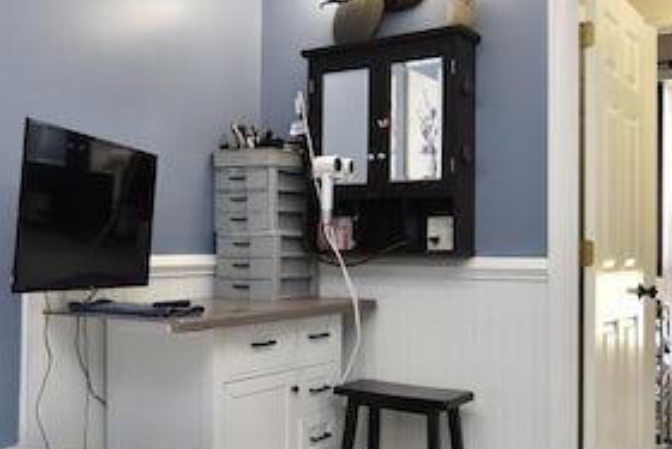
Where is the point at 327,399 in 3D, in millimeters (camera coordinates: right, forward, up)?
(-39, 3198, -653)

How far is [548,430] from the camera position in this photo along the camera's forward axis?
308cm

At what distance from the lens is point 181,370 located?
2622 mm

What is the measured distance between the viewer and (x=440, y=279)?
3291 mm

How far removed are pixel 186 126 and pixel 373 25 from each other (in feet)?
2.67

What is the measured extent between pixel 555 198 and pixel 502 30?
64 cm

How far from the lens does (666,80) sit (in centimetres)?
548

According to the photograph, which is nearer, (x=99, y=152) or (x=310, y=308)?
(x=99, y=152)

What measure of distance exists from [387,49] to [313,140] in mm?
451

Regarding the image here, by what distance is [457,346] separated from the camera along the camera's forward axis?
3254 millimetres

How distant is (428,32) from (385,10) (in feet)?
1.06

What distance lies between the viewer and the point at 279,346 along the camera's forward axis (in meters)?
2.91

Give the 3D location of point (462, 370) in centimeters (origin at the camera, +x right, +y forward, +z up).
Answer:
(45, 324, -54)

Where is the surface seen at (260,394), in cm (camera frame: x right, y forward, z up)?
(-25, 281, -56)

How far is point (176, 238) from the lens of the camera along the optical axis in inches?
125

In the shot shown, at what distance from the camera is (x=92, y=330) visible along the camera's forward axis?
2785mm

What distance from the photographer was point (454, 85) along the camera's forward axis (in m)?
3.14

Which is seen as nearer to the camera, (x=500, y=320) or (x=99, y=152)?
(x=99, y=152)

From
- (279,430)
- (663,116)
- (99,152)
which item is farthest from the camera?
(663,116)

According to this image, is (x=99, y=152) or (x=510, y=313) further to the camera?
(x=510, y=313)

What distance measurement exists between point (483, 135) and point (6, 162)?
1.70 m

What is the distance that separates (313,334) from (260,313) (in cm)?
50

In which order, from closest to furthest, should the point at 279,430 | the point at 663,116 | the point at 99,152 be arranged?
the point at 99,152, the point at 279,430, the point at 663,116
